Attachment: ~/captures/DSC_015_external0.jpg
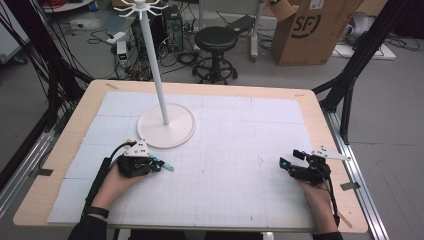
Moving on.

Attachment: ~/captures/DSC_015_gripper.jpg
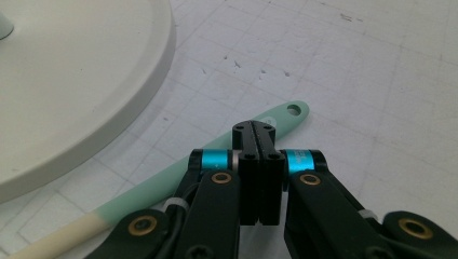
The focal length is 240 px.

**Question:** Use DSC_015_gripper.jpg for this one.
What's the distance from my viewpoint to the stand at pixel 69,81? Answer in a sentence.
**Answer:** It's about 4.8 in away.

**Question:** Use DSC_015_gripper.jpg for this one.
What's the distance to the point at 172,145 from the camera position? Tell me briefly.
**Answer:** Around 4.6 in.

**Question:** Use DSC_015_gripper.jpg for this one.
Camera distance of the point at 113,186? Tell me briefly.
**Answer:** Roughly 4.2 in.

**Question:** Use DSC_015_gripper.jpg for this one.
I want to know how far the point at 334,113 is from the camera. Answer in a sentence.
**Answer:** It's roughly 5.0 in from the lens.

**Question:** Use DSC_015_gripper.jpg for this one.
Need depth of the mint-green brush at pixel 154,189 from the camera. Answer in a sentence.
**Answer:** It's about 3.4 in away.

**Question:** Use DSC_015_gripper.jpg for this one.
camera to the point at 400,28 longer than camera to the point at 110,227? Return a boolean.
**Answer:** True

